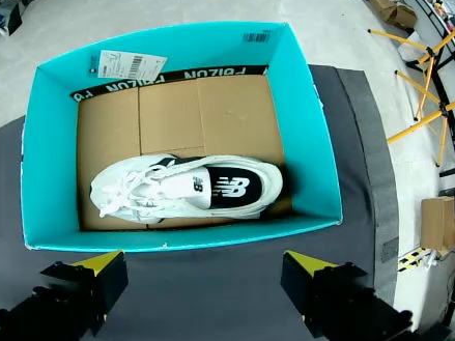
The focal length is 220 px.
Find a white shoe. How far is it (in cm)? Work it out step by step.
Pixel: (146, 189)
Endpoints: (185, 159), (187, 215)
Span in the image = √((187 - 185)² + (215 - 159)²) = 56 px
Real span ≈ 7.6 cm
Distance from the camera = focal length × real span / span in the image = 220 × 7.6 / 56 = 29.9 cm
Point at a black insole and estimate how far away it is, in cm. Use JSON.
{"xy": [234, 185], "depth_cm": 31.8}
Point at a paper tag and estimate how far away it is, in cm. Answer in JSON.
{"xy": [117, 64], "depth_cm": 30.5}
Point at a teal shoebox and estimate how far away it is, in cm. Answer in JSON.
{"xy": [211, 49], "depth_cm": 30.6}
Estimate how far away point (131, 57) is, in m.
0.296
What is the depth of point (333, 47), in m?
1.294
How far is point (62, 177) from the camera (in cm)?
32.2
